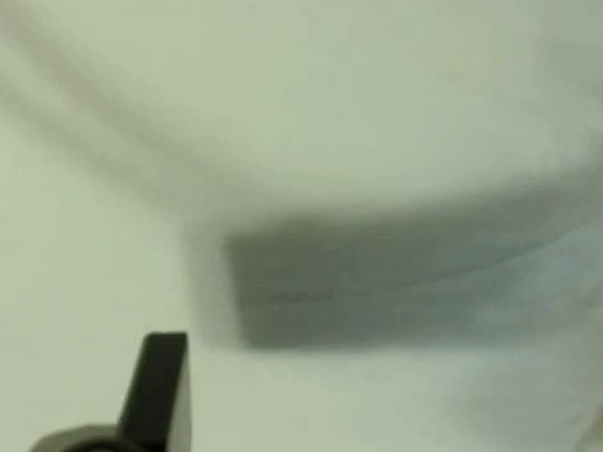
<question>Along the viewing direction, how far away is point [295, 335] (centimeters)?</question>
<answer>21.3 cm</answer>
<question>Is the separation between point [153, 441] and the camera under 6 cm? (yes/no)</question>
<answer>no</answer>
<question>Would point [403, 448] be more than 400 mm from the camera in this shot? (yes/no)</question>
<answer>no</answer>
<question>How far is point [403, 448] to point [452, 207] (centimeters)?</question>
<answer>7.0 cm</answer>
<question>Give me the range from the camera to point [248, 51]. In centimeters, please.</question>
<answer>17.6 cm</answer>
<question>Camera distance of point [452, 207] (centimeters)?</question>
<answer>18.2 cm</answer>
